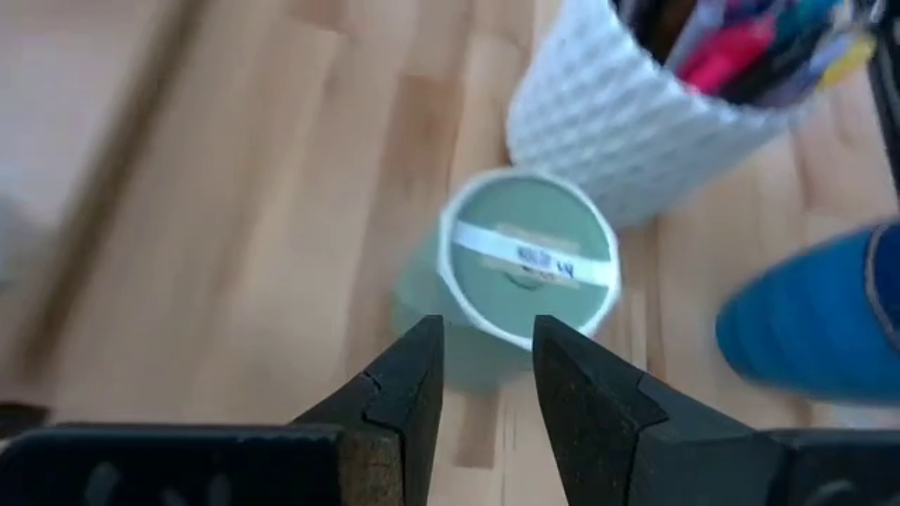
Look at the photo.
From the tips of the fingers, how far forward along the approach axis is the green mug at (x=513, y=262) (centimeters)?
6.2 centimeters.
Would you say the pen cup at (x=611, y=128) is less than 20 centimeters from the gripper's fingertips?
Yes.
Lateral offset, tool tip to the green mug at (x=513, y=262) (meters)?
Right: 0.012 meters.
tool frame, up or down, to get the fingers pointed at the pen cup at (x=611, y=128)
Up.
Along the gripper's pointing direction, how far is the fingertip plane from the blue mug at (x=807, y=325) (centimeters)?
9.7 centimeters.
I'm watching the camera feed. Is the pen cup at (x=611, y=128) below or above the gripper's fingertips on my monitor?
Above.
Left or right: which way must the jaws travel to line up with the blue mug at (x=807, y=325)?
Right.
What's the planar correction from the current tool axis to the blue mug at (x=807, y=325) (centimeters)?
Right: 16.0 centimeters, down: 5.0 centimeters.
